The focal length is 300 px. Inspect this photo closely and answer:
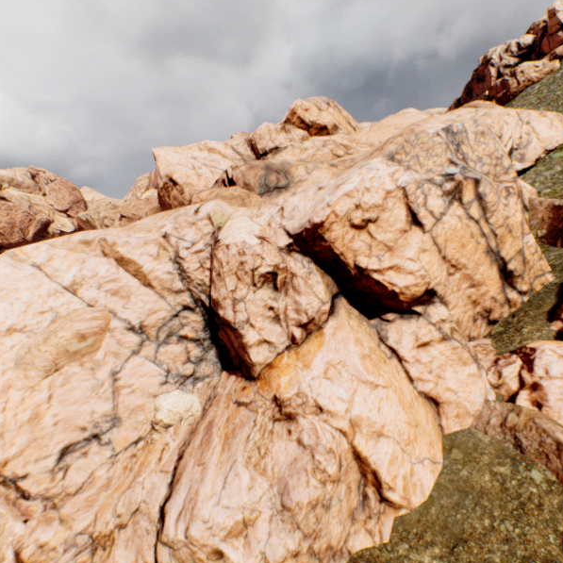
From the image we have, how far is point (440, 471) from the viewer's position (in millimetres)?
15555

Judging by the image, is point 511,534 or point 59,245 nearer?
point 511,534

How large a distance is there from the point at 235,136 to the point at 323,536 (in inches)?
1981

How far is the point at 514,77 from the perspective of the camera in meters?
68.4

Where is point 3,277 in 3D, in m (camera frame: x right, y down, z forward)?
(-21.10, -0.28, 23.17)

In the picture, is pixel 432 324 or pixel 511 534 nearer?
pixel 511 534

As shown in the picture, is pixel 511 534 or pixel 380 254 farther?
pixel 380 254

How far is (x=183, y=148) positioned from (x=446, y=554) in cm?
4490

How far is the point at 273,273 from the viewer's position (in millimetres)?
19998

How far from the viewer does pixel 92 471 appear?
21.4 meters

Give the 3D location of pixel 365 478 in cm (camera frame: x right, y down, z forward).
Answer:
(434, 1017, 1526)

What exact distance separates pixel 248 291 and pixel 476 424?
15.8 meters

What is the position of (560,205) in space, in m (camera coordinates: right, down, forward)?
(25.93, -7.09, 27.92)

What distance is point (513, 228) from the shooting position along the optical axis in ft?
71.6

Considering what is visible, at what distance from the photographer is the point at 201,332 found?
2563 centimetres

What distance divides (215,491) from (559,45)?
101924 millimetres

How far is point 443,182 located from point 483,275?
287 inches

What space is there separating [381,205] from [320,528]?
713 inches

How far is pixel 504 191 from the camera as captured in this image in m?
21.4

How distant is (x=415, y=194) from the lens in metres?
19.8

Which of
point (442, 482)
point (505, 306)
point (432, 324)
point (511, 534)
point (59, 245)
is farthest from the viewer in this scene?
point (59, 245)

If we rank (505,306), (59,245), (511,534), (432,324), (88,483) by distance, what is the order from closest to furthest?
1. (511,534)
2. (432,324)
3. (88,483)
4. (505,306)
5. (59,245)

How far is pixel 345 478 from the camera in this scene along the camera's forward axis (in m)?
15.3
